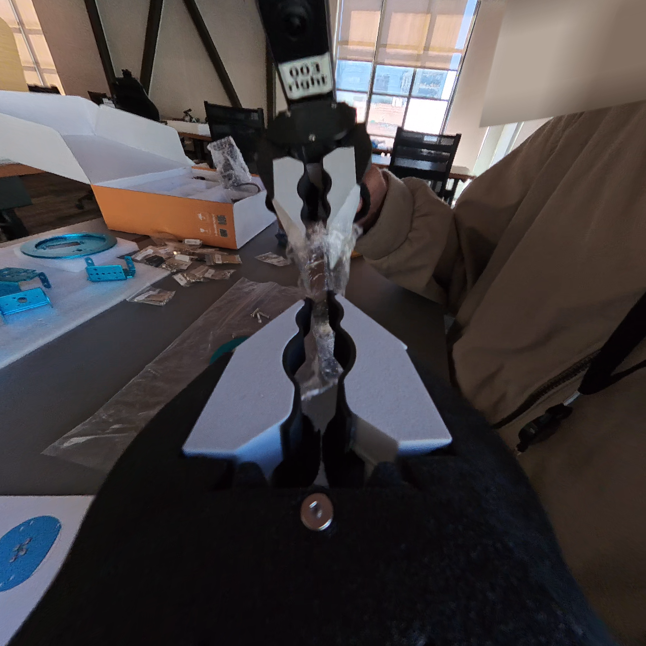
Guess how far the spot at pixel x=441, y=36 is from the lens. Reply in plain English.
Somewhere near 453.4 centimetres.
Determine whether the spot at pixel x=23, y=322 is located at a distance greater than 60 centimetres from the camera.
no
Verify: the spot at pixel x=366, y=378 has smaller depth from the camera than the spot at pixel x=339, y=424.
yes
